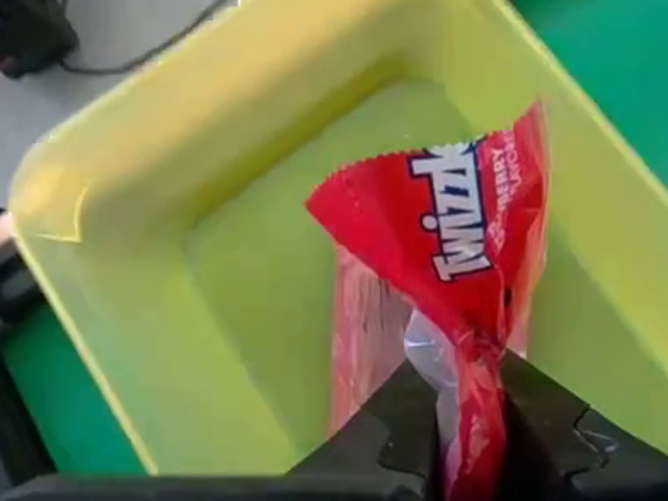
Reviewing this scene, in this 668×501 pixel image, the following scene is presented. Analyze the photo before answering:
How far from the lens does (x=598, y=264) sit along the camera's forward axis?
0.166 meters

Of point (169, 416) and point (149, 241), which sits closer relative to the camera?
point (169, 416)

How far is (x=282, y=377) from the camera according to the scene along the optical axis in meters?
0.189

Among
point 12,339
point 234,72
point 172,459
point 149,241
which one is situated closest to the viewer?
point 172,459

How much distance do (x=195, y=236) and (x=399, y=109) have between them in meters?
0.085

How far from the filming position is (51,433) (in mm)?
207

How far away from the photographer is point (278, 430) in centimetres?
18.4

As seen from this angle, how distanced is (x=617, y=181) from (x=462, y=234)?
0.078 m

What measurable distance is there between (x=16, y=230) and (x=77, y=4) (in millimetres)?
1316

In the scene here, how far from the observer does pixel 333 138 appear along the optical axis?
0.198 metres

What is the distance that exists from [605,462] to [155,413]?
0.110 metres

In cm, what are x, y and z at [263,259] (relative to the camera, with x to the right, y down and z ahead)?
(-2.4, 0.3, 19.8)

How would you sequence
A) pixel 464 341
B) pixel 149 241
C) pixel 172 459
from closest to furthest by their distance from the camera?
pixel 464 341 < pixel 172 459 < pixel 149 241

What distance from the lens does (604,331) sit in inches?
6.52

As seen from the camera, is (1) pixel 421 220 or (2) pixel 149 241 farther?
(2) pixel 149 241

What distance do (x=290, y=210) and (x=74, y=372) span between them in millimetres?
97

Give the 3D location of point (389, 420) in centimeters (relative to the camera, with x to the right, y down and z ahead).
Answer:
(0.7, 2.2, 7.0)

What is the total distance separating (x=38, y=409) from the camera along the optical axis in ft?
0.688

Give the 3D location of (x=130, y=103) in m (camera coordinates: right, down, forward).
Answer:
(-0.051, -0.037, 0.149)

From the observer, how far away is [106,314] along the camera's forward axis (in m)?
0.149

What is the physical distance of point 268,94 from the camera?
6.68 inches

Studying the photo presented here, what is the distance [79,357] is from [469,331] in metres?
0.174

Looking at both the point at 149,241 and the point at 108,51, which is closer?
the point at 149,241
